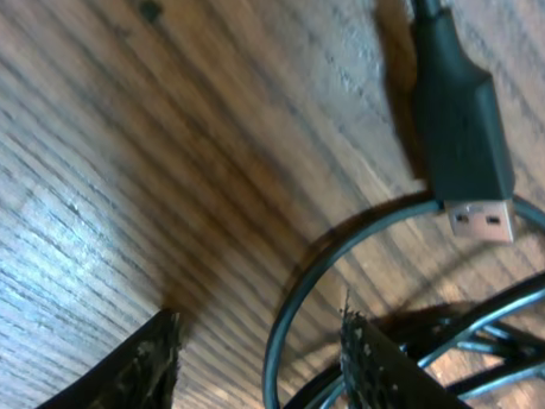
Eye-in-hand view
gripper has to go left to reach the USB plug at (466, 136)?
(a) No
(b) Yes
a
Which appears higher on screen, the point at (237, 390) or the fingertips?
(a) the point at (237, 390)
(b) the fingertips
b
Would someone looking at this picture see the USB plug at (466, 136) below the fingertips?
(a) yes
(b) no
b
